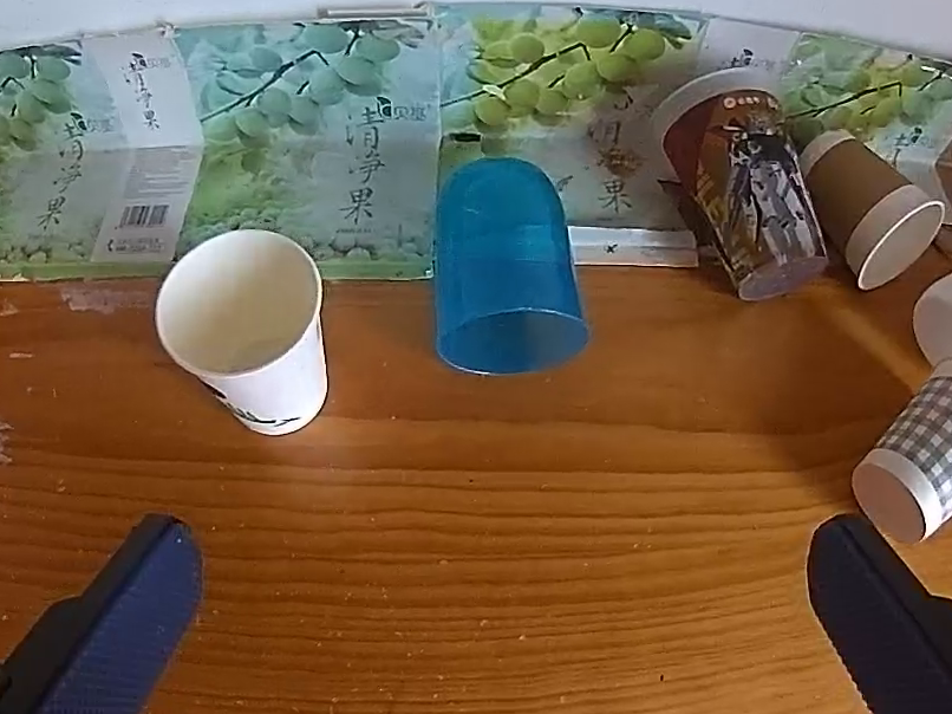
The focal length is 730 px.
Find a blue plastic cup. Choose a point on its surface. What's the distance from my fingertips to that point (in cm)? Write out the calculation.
Where the fingertips would meet: pixel (496, 501), depth ≈ 13.1 cm
Blue plastic cup: pixel (506, 268), depth ≈ 33.5 cm
Forward = object depth - fingertip depth = 33.5 - 13.1 = 20.4 cm
Right of the fingertips ≈ 0.4 cm
Down from the fingertips ≈ -5.5 cm
Straight-line distance = √(forward² + right² + down²) = √(20.4² + 0.4² + (-5.5)²) = 21.1 cm
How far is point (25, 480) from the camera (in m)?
0.322
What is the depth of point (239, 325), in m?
0.313
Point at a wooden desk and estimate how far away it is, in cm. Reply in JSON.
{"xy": [497, 706], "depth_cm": 28.5}
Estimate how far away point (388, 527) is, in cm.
32.7
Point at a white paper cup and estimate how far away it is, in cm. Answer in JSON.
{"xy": [246, 328], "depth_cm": 31.4}
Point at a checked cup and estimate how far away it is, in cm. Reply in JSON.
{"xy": [946, 446], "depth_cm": 29.6}
